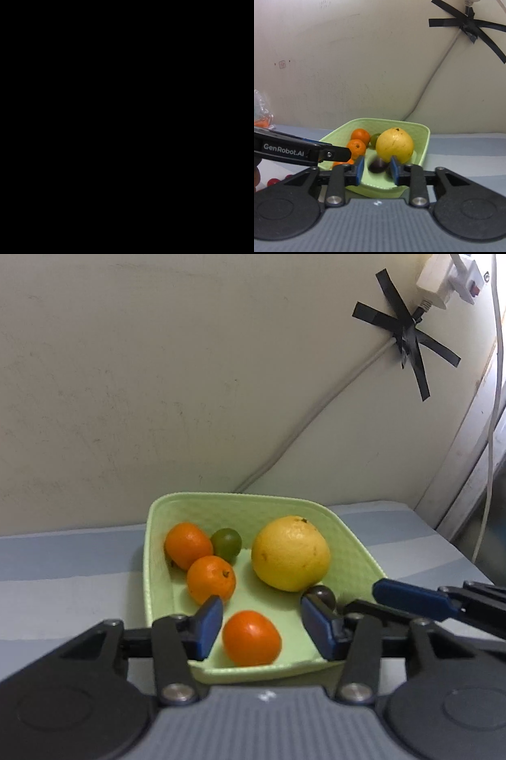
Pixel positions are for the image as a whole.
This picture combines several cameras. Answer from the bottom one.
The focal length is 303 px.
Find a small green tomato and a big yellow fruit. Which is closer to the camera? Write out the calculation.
Small green tomato: at (225, 543), depth ≈ 26.4 cm
Big yellow fruit: at (291, 553), depth ≈ 23.4 cm
Depths: 23.4 < 26.4
Answer: big yellow fruit
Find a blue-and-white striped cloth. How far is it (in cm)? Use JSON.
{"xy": [37, 578], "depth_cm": 20.0}
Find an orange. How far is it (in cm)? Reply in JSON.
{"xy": [252, 638], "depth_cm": 17.1}
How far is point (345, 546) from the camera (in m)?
0.27
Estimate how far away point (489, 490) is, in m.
0.33
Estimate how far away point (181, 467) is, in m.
0.29
